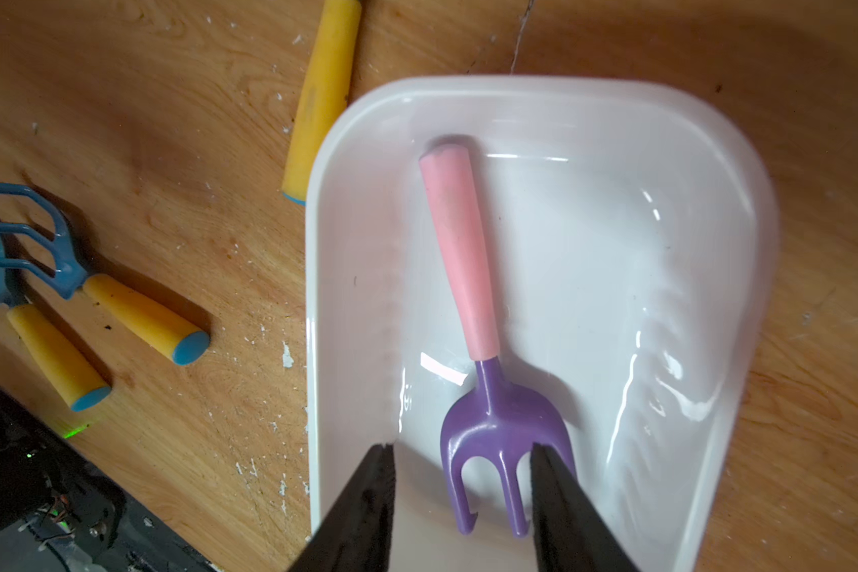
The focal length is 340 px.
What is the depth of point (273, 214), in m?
0.23
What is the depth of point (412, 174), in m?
0.19
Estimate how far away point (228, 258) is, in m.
0.24
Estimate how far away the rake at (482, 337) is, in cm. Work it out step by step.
Physical size ~ 19.9 cm
Opposite edges: (443, 145), (523, 536)
Size in pixels = sqrt((523 - 443)**2 + (536 - 145)**2) = 399 px
Distance = focal length * physical size / size in pixels = 340 * 19.9 / 399 = 17.0 cm
